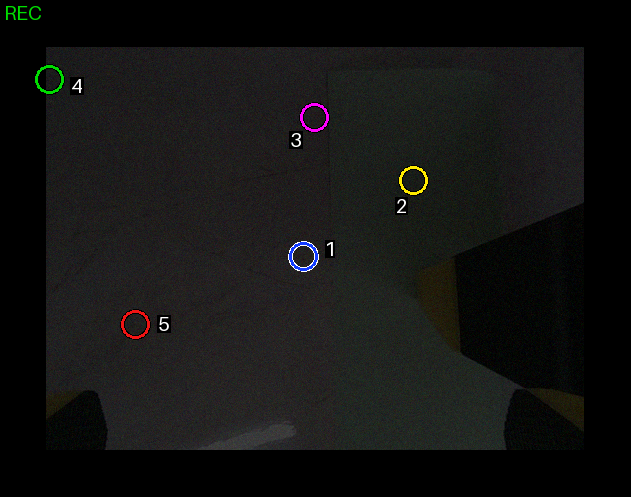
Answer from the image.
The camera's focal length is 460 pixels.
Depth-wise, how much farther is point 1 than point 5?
3.9 cm
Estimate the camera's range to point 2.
23.0 cm
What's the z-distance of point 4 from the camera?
13.9 cm
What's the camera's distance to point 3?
19.7 cm
